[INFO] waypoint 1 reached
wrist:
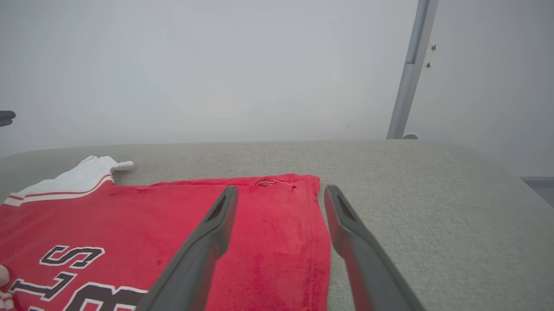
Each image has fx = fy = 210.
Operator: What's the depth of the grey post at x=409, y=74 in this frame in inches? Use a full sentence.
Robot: Seen from the camera, the grey post at x=409, y=74 lies at a depth of 18.7 in.
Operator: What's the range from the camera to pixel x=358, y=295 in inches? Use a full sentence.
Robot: Pixel x=358, y=295 lies at roughly 2.5 in from the camera.
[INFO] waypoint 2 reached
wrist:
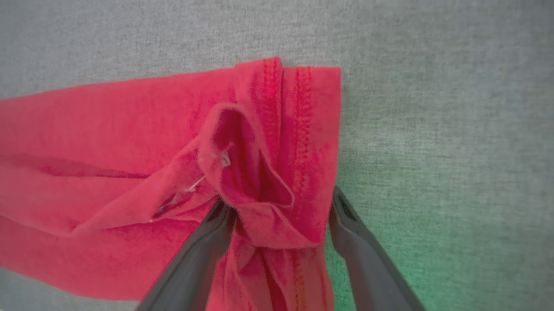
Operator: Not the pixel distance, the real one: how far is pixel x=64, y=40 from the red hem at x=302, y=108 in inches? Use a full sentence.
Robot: Going straight from pixel x=64, y=40 to the red hem at x=302, y=108 covers 7.5 in.
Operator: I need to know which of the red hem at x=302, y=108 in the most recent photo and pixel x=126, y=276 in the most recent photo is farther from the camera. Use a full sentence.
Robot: When the red hem at x=302, y=108 in the most recent photo and pixel x=126, y=276 in the most recent photo are compared by camera distance, the farther is pixel x=126, y=276 in the most recent photo.
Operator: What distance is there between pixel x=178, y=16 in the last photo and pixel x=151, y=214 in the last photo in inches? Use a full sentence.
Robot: The distance of pixel x=178, y=16 in the last photo from pixel x=151, y=214 in the last photo is about 4.3 in.
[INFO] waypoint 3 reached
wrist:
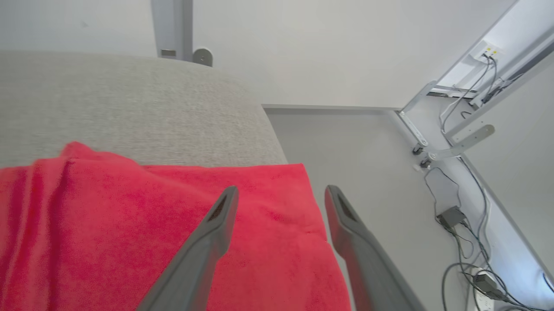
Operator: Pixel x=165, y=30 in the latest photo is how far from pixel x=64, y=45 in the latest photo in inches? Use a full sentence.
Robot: A string stretched from pixel x=64, y=45 in the latest photo to pixel x=165, y=30 in the latest photo would measure 6.5 in.
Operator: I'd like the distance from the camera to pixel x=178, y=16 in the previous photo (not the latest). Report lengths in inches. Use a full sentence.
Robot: The estimated depth of pixel x=178, y=16 in the previous photo (not the latest) from the camera is 4.7 in.
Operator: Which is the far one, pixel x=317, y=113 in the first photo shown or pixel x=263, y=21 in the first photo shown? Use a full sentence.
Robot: Of pixel x=317, y=113 in the first photo shown and pixel x=263, y=21 in the first photo shown, the more remote from the camera is pixel x=317, y=113 in the first photo shown.
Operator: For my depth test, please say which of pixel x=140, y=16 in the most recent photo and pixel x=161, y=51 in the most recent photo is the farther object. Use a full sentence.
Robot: Depth comparison of pixel x=140, y=16 in the most recent photo and pixel x=161, y=51 in the most recent photo: the farther is pixel x=161, y=51 in the most recent photo.
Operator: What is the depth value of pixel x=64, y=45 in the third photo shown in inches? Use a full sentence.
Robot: Relative to the camera, pixel x=64, y=45 in the third photo shown sits at a depth of 13.3 in.
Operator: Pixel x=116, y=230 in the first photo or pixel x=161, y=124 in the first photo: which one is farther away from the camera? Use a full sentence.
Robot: Between pixel x=116, y=230 in the first photo and pixel x=161, y=124 in the first photo, the one lying at greater depth is pixel x=161, y=124 in the first photo.
